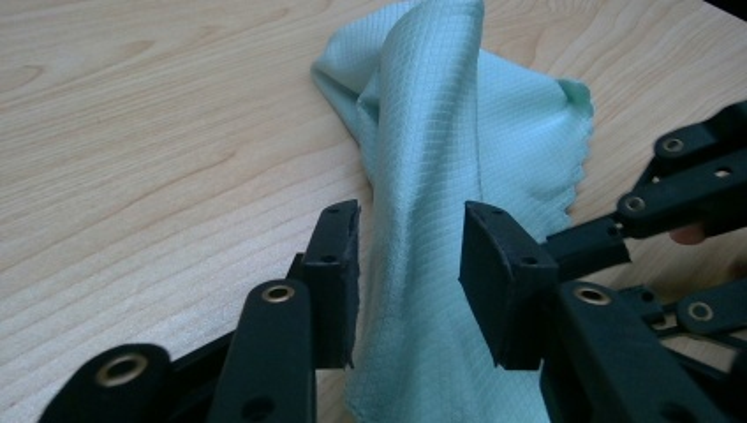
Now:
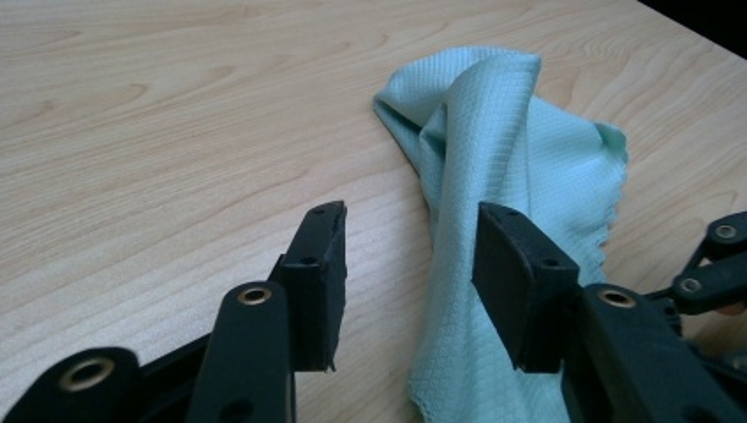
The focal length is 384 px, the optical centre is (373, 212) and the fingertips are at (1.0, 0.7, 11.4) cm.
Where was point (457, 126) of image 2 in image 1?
[388, 83]
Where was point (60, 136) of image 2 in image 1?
out of view
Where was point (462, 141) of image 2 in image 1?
[393, 100]
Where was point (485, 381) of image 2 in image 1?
[428, 375]
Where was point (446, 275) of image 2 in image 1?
[383, 259]
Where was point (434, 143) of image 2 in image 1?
[375, 113]
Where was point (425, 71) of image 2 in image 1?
[363, 31]
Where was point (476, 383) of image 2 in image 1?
[418, 379]
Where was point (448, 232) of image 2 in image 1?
[382, 208]
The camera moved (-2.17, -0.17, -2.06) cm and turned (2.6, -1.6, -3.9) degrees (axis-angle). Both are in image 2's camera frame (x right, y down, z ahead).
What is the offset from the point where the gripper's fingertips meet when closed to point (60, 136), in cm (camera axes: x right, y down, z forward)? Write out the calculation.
In image 1: out of view, so can't triangulate
Depth ~ 17.8 cm
Right of the camera ~ -14.7 cm
Down from the camera ~ -3.5 cm
Offset = (right, down, depth) - fingertips = (-14.7, -3.5, 17.8) - (1.0, 0.7, 11.4) = (-15.7, -4.2, 6.4) cm
Would closing now pinch that exact spot? no
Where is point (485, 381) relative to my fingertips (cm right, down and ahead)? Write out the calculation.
In image 1: (428, 375)
Lens distortion: small
Without the rotation = (428, 375) rotated by (-2.6, 1.6, 3.9) degrees = (428, 401)
Shift in x = 428 - 485 = -57 px
Pixels from centre = 428 - 373 = 55 px
Depth = (focal length * move right - pixels from centre * move ahead) / shift = (384 * (-2.17) - 55 * (-2.06)) / (-57) = (-833.28 - (-113.3)) / (-57) = -719.98 / (-57) = 12.6 cm
Right of the camera = (x - centre x) * depth / focal length = (485 - 373) * 12.6 / 384 = 3.7 cm
Down from the camera = (y - centre y) * depth / focal length = (381 - 212) * 12.6 / 384 = 5.5 cm
Offset = (right, down, depth) - fingertips = (3.7, 5.5, 12.6) - (1.0, 0.7, 11.4) = (2.7, 4.8, 1.2) cm
Would closing now pinch that exact spot? no
